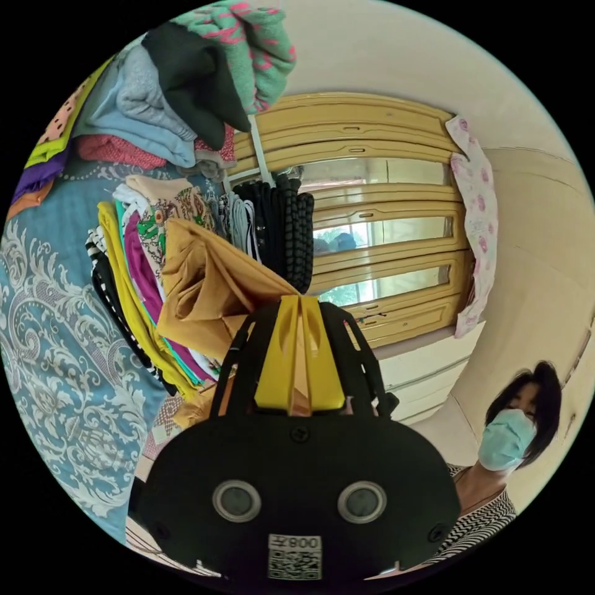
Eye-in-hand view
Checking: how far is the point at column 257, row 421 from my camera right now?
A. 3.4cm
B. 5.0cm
B
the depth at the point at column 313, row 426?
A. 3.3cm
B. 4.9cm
B
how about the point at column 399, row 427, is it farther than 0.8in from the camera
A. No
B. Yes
B
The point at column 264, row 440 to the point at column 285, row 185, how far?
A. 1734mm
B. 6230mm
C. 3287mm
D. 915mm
D
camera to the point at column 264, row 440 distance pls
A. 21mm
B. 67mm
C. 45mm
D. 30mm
C
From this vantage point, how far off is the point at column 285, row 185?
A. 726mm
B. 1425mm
A
